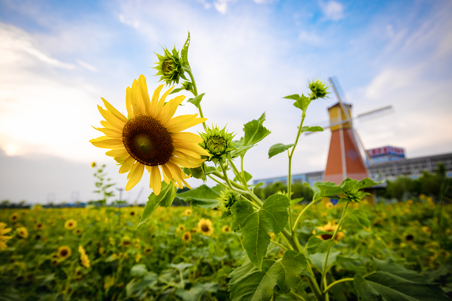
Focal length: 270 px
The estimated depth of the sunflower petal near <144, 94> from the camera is 13.5 in.
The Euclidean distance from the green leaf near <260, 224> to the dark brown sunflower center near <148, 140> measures 7.0 in.
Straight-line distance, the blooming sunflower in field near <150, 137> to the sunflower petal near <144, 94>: 2.2 in.
